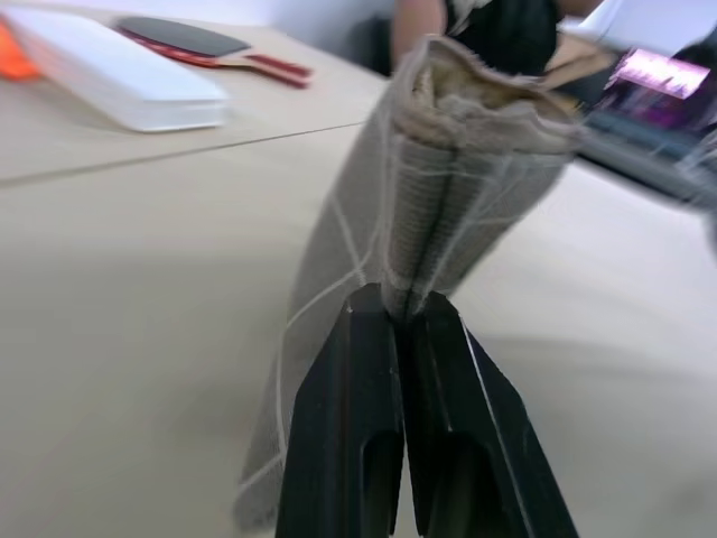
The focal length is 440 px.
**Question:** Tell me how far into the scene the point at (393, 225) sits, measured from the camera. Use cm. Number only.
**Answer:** 6.7

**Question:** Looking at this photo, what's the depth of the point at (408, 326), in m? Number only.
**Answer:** 0.074

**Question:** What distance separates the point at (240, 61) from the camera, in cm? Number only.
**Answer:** 49.5

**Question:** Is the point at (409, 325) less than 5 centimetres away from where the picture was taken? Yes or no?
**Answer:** No.

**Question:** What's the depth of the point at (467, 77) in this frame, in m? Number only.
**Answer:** 0.070

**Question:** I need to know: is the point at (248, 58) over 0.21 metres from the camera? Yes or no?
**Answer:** Yes.

